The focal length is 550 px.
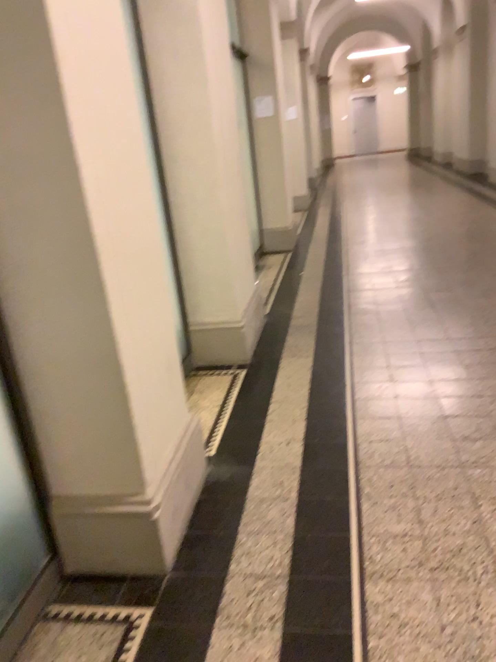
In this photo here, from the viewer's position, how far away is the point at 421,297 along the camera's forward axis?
14.5 ft

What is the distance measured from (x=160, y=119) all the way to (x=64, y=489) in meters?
2.09

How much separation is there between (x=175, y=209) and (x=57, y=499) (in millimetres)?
1900

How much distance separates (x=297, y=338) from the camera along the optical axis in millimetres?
3871

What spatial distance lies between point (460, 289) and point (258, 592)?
349cm

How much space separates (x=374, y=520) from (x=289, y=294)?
3.04 m

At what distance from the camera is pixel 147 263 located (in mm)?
1987

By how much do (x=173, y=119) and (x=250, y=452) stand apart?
6.11 ft

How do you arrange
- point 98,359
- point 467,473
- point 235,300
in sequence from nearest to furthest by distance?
point 98,359 < point 467,473 < point 235,300

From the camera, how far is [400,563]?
5.85 feet

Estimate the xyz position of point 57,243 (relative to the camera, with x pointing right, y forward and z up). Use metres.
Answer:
(-0.53, 1.52, 0.22)

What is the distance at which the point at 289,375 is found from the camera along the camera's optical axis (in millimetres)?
3303

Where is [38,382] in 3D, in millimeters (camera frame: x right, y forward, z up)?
(-633, 1677, -179)

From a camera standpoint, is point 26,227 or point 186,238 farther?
point 186,238

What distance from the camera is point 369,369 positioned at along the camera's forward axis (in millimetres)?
3244

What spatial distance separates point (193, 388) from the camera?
3232 millimetres

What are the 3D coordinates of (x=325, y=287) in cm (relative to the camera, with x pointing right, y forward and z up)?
(71, 497, 33)

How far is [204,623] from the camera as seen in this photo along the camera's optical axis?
1.64 meters

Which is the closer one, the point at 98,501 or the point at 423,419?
the point at 98,501

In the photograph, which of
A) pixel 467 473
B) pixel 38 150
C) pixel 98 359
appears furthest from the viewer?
pixel 467 473

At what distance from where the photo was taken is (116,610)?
1728 millimetres

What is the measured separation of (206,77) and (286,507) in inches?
93.7

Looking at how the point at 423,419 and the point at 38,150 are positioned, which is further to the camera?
the point at 423,419
